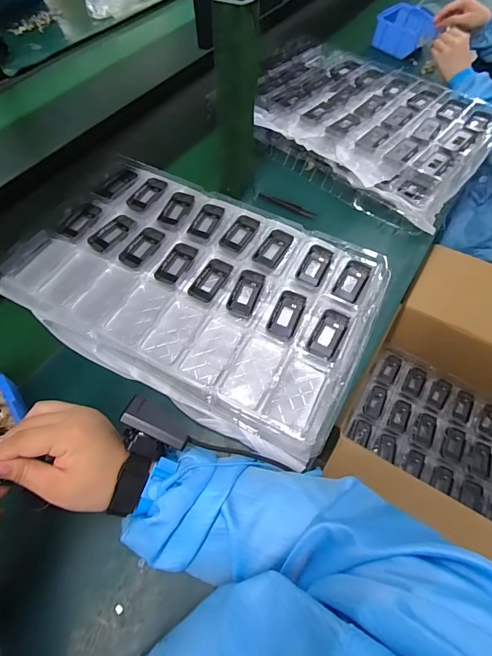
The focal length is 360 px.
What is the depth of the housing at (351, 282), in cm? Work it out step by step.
Endpoints: (362, 263), (342, 300)
Real size ≈ 6.0 cm
Size in the image = √((362 - 342)² + (300 - 263)²) = 42 px
Distance from the camera = focal length · real size / size in the image = 360 · 6.0 / 42 = 51.4 cm
